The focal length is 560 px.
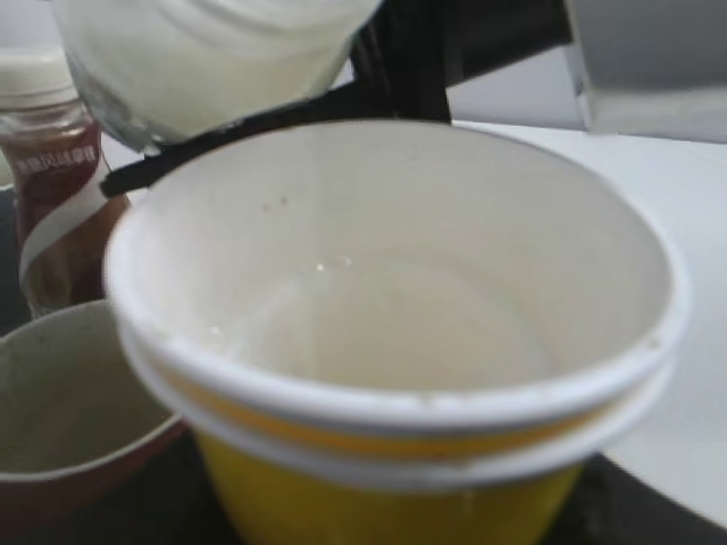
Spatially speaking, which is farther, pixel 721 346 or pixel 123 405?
pixel 721 346

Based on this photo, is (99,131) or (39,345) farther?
(99,131)

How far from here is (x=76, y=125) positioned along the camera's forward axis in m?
0.222

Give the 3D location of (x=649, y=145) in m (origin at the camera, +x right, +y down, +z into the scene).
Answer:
(0.275, -0.104, 0.542)

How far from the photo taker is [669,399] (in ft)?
0.840

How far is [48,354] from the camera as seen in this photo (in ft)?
0.642

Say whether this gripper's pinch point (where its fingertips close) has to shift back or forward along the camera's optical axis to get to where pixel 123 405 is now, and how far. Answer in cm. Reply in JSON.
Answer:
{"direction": "forward", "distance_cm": 8.3}

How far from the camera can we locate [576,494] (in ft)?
0.237

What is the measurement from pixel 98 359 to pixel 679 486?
224mm

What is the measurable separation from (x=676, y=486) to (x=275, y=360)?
19.3cm

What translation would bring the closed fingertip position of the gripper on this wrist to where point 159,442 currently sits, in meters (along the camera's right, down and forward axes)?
(-0.057, 0.015, 0.031)

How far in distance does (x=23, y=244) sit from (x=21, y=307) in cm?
10.3

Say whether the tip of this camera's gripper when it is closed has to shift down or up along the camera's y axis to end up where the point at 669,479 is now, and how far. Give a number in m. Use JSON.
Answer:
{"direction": "down", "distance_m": 0.053}

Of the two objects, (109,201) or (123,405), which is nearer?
(123,405)

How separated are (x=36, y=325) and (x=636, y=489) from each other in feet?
0.621

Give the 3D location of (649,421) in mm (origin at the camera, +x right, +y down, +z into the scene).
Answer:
(124, 73, 245)

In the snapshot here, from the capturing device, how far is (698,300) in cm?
32.1

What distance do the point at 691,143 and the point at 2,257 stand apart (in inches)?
22.50

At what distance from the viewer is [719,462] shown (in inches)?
8.89

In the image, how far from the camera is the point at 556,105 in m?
0.612

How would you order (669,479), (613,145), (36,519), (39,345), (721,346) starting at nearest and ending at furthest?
(36,519) → (39,345) → (669,479) → (721,346) → (613,145)

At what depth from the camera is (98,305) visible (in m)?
0.202

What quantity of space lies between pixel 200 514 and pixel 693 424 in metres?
0.242

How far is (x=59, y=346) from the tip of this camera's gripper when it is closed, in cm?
13.5

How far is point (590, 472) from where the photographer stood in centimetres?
7.7

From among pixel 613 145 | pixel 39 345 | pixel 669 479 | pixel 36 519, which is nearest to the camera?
pixel 36 519

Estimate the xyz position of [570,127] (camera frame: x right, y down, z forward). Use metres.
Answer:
(0.226, -0.138, 0.615)
